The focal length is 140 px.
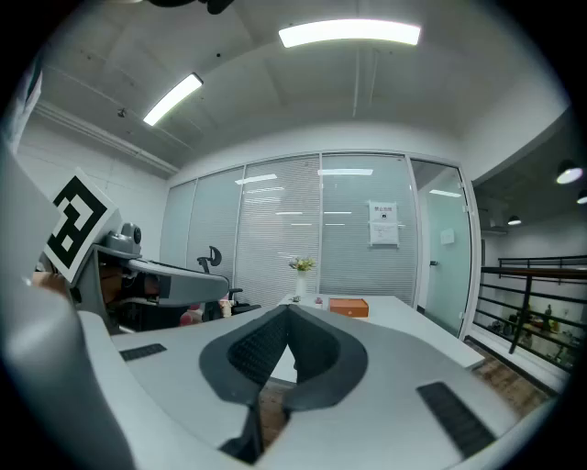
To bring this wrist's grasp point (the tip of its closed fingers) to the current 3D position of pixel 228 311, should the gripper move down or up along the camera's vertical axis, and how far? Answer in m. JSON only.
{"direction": "down", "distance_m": 0.624}

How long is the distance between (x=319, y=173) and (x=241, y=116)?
202.1 centimetres

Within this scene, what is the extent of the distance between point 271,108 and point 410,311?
10.660 ft

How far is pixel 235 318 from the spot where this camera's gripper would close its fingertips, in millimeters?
40

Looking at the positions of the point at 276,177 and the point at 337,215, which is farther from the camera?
the point at 276,177

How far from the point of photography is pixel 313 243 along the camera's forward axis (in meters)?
1.52

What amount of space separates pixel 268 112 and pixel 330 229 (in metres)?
2.30

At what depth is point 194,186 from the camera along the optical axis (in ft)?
7.15

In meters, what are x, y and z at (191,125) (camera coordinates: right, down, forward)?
(-2.057, -2.291, 2.018)

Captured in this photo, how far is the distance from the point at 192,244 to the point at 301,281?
194.7 cm

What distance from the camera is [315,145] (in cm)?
164.8

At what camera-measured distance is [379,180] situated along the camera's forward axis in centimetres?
141.0

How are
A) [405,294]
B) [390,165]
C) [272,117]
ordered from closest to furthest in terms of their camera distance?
[405,294] → [390,165] → [272,117]

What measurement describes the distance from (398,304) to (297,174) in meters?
1.72

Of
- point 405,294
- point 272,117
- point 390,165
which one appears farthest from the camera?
point 272,117

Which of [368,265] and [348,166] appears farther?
[348,166]

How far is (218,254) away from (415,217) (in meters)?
2.12

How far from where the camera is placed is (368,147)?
147.5 cm

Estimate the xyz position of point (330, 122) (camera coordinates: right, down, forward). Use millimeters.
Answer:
(572, -1654, 1640)

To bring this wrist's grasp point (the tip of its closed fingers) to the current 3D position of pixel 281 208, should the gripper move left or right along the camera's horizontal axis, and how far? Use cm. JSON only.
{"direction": "left", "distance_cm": 11.7}

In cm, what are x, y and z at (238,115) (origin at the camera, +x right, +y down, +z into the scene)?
(-99.7, -227.7, 201.5)

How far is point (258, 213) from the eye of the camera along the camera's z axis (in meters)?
1.75

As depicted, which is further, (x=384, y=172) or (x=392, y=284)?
(x=384, y=172)

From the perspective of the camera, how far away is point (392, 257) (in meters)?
1.29

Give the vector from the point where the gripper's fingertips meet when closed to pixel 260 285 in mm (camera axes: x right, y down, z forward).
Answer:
(-362, 539, 1512)

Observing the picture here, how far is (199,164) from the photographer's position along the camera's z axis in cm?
222.4

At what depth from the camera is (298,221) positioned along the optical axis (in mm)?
1594
